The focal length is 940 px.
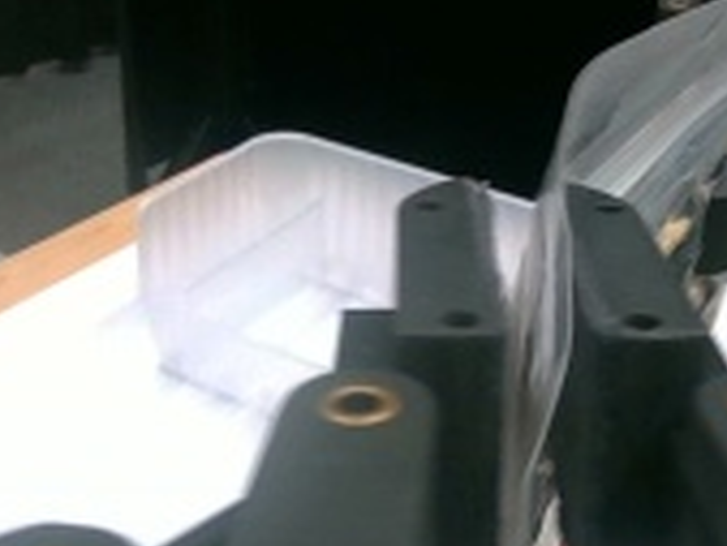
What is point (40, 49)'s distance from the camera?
2.667 meters

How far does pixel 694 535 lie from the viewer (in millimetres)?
71

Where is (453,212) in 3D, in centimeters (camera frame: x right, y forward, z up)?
(1.1, 11.0, 0.7)

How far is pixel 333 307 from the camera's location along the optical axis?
0.570 meters

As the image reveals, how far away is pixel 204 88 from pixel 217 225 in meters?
1.157

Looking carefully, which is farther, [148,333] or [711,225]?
[148,333]

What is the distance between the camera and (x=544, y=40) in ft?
3.342

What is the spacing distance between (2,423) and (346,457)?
0.450 meters

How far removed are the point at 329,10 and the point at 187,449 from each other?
0.962m

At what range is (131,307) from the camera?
1.871ft

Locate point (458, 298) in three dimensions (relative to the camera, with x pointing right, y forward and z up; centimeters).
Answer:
(0.9, 9.0, -0.3)

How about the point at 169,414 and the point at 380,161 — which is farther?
the point at 380,161

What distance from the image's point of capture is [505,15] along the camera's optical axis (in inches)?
41.41

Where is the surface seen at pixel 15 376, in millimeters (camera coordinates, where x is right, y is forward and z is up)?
(-183, 512, -55)

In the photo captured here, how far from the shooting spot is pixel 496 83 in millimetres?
1092

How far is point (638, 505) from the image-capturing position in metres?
0.080

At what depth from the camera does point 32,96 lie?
260.1 cm

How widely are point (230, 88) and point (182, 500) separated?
123.7 cm

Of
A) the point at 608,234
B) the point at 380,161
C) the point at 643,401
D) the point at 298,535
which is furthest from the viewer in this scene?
the point at 380,161

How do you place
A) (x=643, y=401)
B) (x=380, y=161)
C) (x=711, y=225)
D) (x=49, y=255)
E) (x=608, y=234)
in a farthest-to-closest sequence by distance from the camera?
(x=49, y=255)
(x=380, y=161)
(x=711, y=225)
(x=608, y=234)
(x=643, y=401)

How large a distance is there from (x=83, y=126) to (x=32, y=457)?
2.094 metres

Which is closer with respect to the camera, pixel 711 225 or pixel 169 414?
pixel 711 225
